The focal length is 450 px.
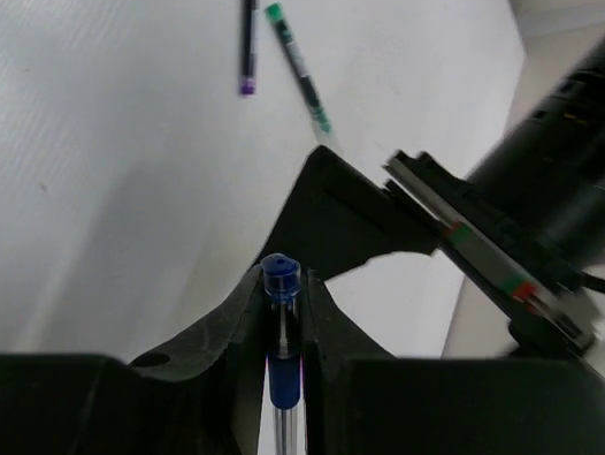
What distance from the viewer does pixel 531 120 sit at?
169 millimetres

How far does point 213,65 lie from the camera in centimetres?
30.3

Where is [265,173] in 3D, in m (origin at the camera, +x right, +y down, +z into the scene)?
(-0.029, -0.042, 0.352)

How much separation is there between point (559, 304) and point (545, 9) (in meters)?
0.798

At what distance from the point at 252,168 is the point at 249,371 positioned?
256mm

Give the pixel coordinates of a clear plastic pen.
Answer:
(283, 366)

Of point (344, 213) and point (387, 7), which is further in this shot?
point (387, 7)

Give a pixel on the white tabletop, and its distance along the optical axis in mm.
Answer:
[63,119], 238 mm

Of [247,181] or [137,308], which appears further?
[247,181]

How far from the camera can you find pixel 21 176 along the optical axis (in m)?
0.227

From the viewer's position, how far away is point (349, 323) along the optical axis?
97mm

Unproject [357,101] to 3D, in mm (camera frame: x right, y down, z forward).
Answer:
(52, -120, 430)

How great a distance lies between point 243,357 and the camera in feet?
0.286

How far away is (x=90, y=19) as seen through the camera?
241 mm

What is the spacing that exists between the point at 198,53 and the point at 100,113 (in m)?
0.079

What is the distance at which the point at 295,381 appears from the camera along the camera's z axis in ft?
0.461

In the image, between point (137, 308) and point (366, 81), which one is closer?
point (137, 308)

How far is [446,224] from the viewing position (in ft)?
0.496

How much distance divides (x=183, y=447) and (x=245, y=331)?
1.46 inches
